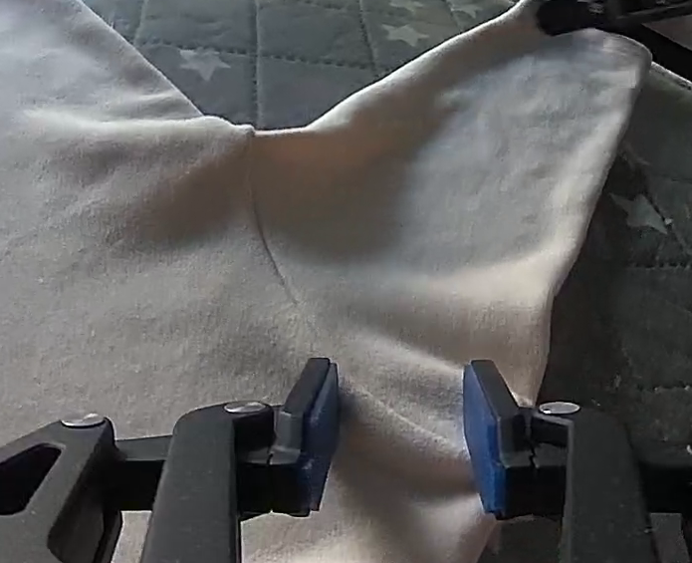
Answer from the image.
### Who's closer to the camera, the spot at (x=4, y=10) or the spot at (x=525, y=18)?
spot at (x=4, y=10)

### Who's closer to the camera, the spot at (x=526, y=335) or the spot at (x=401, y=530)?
spot at (x=401, y=530)

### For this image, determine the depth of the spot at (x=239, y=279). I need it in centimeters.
19.2

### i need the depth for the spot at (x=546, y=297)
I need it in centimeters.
20.5

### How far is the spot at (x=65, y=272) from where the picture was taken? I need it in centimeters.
18.9

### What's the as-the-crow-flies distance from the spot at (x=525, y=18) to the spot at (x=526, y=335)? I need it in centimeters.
20.7

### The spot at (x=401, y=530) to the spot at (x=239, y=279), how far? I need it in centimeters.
7.8

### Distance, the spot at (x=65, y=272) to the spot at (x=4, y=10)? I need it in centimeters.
15.5

